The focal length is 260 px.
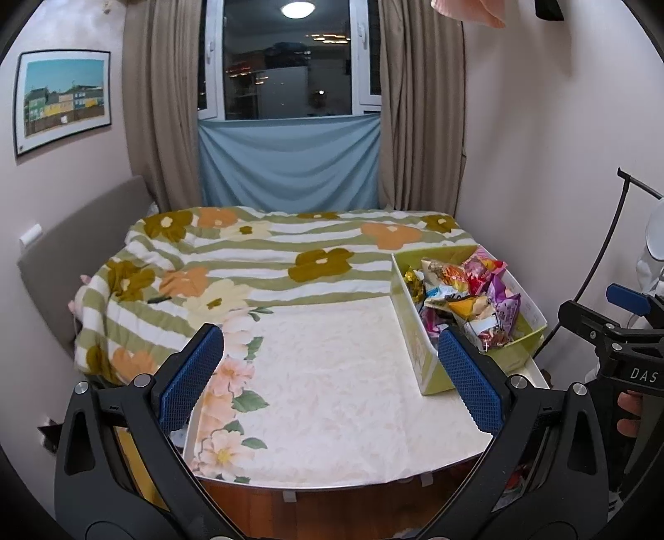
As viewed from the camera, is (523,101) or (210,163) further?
(210,163)

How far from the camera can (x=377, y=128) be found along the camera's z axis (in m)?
1.52

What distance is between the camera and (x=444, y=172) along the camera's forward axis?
1547 mm

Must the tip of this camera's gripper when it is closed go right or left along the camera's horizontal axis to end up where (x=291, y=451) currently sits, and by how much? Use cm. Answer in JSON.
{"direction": "left", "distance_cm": 6.2}

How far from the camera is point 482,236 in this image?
1.33 m

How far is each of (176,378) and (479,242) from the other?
1.60 m

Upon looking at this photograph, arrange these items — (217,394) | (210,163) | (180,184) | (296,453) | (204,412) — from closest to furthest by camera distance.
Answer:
(296,453) → (204,412) → (217,394) → (180,184) → (210,163)

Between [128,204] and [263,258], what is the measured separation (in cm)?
97.5

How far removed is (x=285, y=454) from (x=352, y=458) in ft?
0.34

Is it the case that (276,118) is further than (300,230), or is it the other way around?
(276,118)

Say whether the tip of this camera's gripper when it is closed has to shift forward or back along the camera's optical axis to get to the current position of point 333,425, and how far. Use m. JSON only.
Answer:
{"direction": "forward", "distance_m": 0.220}

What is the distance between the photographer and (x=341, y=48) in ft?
4.16

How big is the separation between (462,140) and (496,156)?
0.35 m

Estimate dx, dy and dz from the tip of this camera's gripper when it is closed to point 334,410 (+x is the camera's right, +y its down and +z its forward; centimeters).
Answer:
(0.6, 23.1, 24.5)

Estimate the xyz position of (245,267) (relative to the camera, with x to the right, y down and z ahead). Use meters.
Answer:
(-0.368, 0.056, 1.057)

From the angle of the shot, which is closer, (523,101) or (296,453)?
(296,453)

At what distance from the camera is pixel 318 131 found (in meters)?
1.52

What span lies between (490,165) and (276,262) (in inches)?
48.97

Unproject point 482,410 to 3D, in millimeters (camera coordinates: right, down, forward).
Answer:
(53, 55, 66)

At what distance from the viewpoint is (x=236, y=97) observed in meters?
1.38

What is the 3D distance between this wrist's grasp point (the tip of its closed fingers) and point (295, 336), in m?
0.42

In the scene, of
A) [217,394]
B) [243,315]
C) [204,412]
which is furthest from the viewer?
[243,315]

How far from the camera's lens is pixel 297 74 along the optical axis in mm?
1356

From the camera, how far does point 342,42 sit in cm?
124.4

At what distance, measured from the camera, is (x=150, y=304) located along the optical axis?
809 millimetres

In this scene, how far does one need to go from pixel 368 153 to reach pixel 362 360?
4.798 ft

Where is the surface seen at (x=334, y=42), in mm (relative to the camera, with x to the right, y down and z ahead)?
(20, -1376, 1244)
